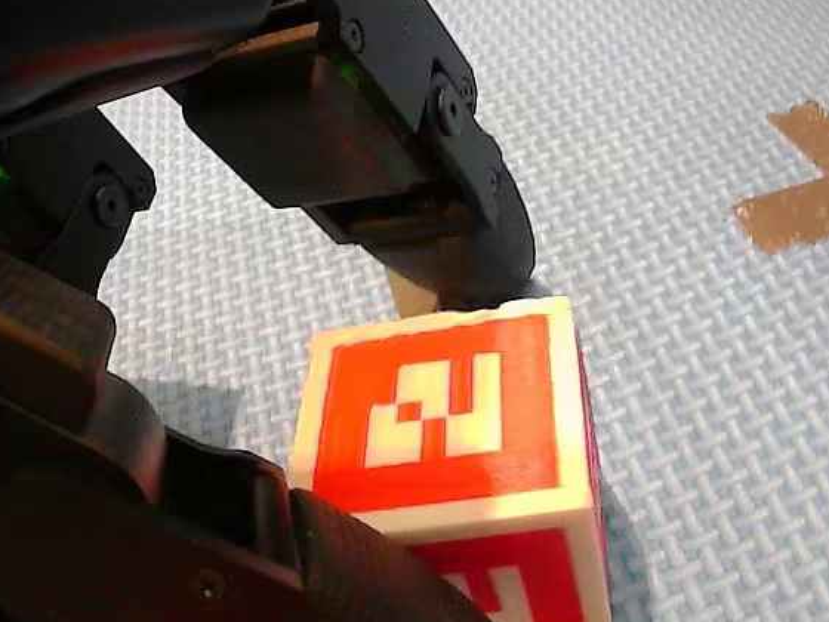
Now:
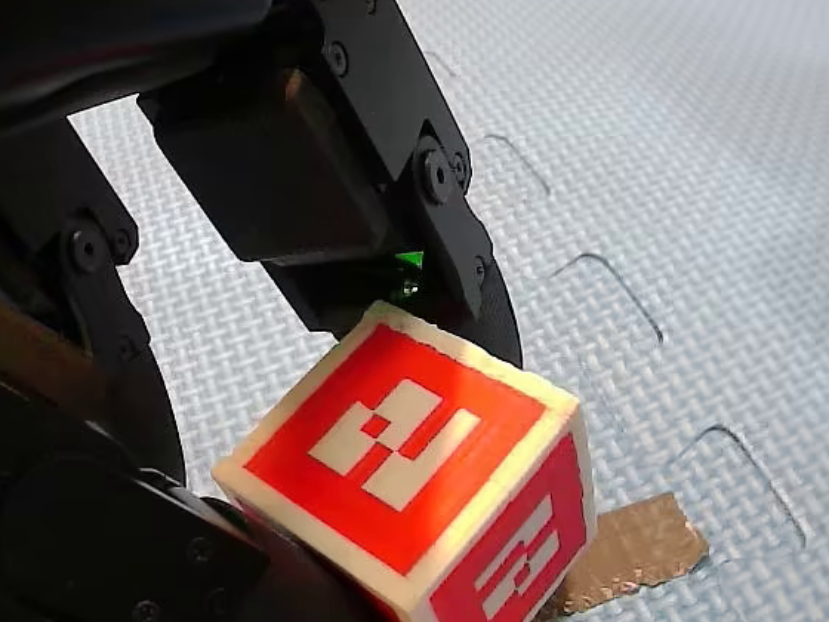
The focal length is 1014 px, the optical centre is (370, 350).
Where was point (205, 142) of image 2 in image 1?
moved
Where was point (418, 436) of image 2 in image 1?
moved
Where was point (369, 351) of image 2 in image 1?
moved
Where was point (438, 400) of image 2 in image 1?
moved
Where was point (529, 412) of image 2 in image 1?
moved
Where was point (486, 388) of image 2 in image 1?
moved
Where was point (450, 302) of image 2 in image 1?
moved
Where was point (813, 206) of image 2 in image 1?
out of view
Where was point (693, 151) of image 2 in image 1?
out of view
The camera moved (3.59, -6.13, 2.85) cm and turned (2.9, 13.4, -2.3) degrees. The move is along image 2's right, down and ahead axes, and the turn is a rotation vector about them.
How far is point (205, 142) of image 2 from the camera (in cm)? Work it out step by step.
Same point in image 1: it moved, so can't triangulate
Depth by eye ≈ 11.6 cm
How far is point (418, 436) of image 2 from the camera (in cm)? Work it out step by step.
Same point in image 1: it moved, so can't triangulate
Depth by eye ≈ 11.6 cm
